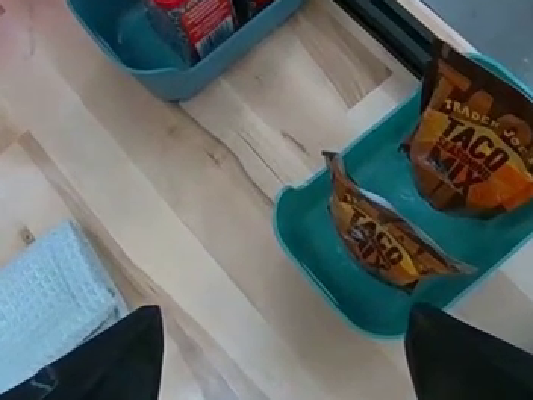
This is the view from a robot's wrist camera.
Relative to the small teal tray @ x=482, y=241, is steering to the left a move toward or away from it?
[a] toward [b] away from
Answer: [b]
Scanning the photo from its right edge to its left, does the centre come after or before the small teal tray @ x=482, y=241?
[a] after [b] before
Answer: [a]
If the hand sits mid-frame, which side of it, right or left, has less room to spare because of the brown packet @ x=388, y=244?
[a] left [b] right
Answer: [b]
